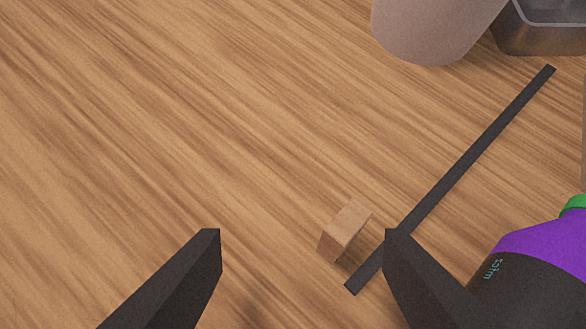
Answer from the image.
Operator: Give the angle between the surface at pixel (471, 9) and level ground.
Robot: 87°
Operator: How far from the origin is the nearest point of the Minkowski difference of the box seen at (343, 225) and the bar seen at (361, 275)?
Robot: 0.5 inches
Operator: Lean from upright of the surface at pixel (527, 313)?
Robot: 63°
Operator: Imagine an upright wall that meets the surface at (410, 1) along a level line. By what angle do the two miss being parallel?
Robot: 4°
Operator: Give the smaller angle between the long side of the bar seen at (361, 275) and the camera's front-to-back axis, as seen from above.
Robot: 44°
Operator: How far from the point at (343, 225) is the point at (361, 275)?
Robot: 2.1 inches
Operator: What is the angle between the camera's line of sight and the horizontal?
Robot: 62°
